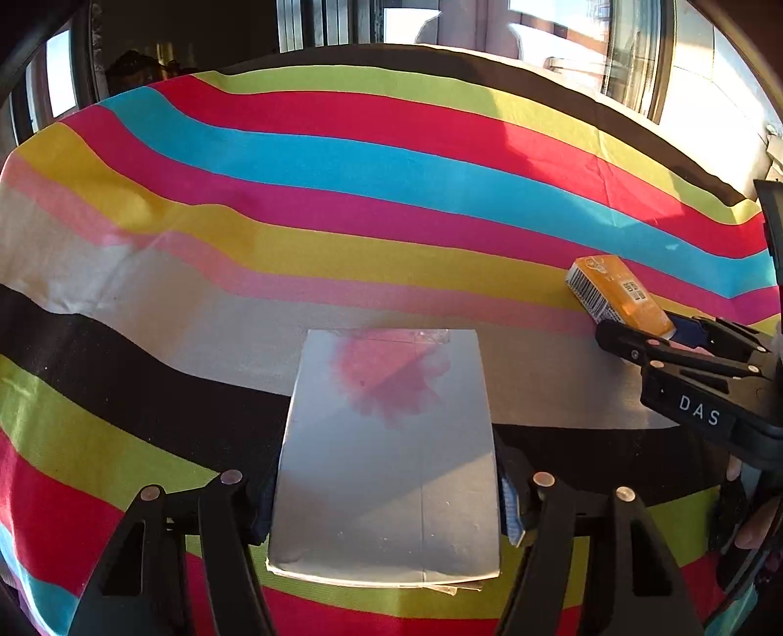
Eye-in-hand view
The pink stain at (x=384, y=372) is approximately 3.7cm in width.
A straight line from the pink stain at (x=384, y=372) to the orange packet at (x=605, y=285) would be 14.7cm long.
